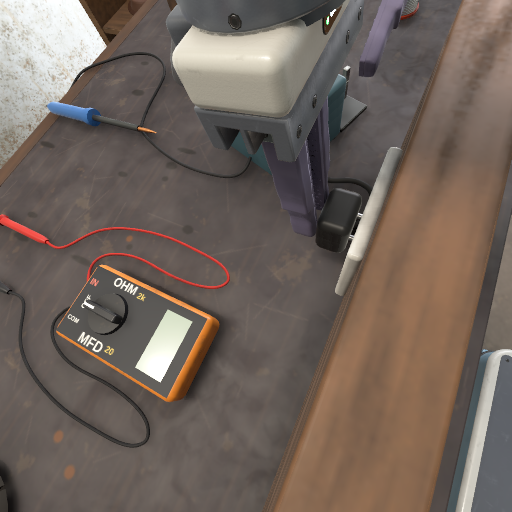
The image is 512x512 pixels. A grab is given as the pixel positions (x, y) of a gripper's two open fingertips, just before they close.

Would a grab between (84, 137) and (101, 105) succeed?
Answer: Yes

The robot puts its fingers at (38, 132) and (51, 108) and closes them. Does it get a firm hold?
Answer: No

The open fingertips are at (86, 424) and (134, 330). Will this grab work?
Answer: No

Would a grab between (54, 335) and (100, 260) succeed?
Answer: No

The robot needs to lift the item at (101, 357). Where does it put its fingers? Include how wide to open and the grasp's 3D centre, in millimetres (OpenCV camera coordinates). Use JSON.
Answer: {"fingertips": [[113, 372], [162, 286]], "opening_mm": 90, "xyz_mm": [-115, 70, 282]}

